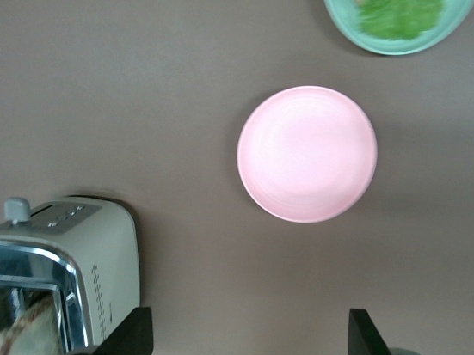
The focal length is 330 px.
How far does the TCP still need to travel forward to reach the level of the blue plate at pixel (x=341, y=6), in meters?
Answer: 0.297m
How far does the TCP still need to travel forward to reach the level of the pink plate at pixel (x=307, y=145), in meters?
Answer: 0.345m
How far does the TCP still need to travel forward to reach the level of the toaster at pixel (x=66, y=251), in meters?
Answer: 0.211m
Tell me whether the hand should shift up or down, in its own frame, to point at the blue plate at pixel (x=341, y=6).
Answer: Up
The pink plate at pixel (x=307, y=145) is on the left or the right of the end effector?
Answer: Right
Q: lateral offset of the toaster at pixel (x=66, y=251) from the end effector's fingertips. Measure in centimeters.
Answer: Left: 22.2cm
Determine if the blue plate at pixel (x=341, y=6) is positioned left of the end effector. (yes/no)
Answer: No
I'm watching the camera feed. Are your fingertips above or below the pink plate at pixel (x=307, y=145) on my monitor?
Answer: Below
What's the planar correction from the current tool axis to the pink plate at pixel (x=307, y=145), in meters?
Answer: Right: 0.064m; up: 0.118m
